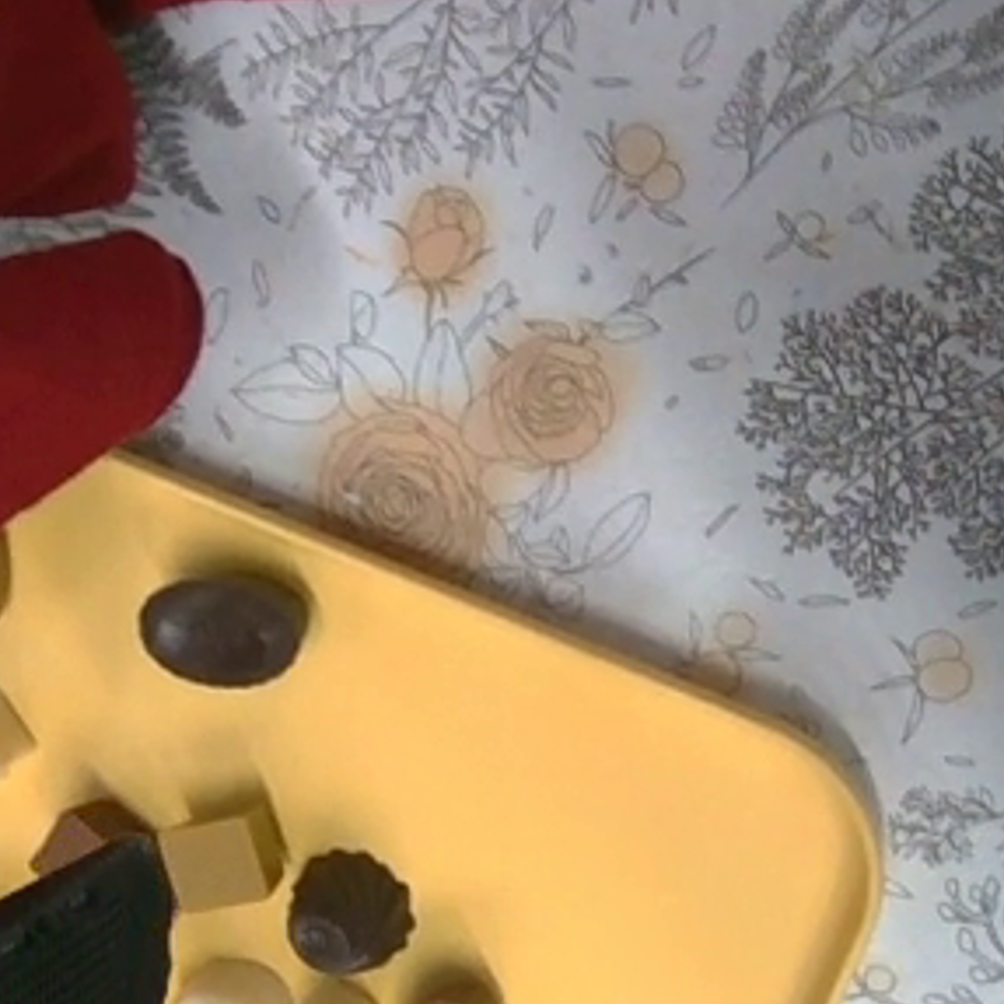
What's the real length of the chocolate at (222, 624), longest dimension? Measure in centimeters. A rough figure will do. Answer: 4 centimeters.
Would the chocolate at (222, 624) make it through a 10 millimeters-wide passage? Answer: Nope.
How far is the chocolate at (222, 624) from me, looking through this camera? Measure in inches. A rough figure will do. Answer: 13 inches.
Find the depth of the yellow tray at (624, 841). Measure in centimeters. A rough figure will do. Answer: 33 centimeters.
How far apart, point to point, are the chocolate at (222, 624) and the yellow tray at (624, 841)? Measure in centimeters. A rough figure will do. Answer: 10 centimeters.
